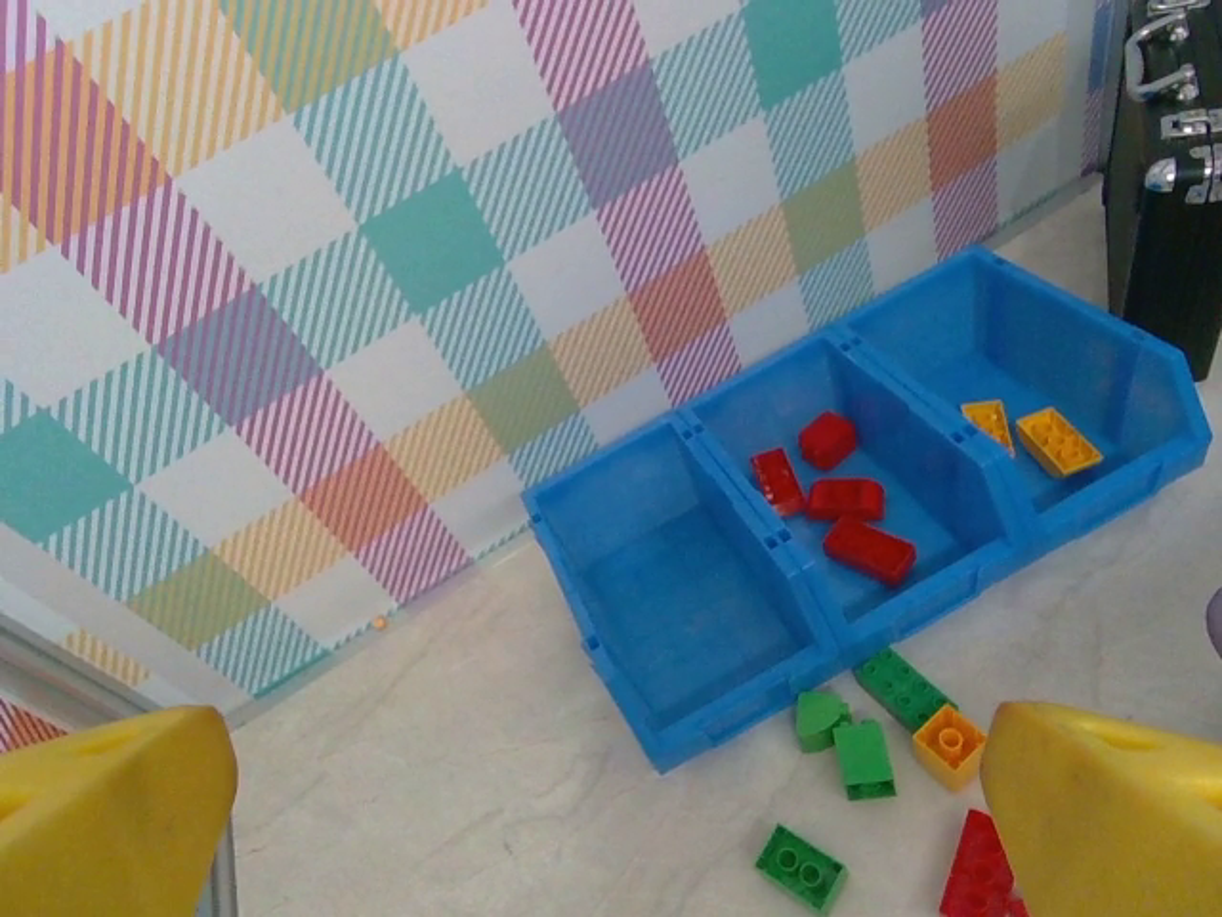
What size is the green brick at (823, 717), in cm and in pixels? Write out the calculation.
Actual size ≈ 3.7 cm
Endpoints: (823, 692), (823, 747)
Size in pixels = 747 − 692 = 55 px
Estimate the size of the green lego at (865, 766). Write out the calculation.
Actual size ≈ 4.7 cm
Endpoints: (856, 724), (872, 797)
Size in pixels = √((872 − 856)² + (797 − 724)²) = 75 px
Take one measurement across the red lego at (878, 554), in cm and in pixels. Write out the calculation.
Actual size ≈ 6.7 cm
Endpoints: (830, 531), (910, 569)
Size in pixels = √((910 − 830)² + (569 − 531)²) = 89 px
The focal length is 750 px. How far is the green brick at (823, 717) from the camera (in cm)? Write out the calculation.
Depth = focal length × actual size ÷ size in pixels = 750 × 3.7 ÷ 55 = 50.5 cm
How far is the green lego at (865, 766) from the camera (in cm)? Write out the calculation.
Depth = focal length × actual size ÷ size in pixels = 750 × 4.7 ÷ 75 = 47.0 cm
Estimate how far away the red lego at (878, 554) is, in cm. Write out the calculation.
Depth = focal length × actual size ÷ size in pixels = 750 × 6.7 ÷ 89 = 56.5 cm
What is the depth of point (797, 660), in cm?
52.1
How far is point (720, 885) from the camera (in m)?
0.493
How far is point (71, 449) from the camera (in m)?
0.563
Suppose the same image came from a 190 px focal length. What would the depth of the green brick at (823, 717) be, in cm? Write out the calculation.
Depth = focal length × actual size ÷ size in pixels = 190 × 3.7 ÷ 55 = 12.8 cm
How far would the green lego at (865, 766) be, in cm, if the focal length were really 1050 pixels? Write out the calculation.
Depth = focal length × actual size ÷ size in pixels = 1050 × 4.7 ÷ 75 = 65.8 cm
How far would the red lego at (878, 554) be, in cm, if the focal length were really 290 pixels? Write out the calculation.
Depth = focal length × actual size ÷ size in pixels = 290 × 6.7 ÷ 89 = 21.8 cm
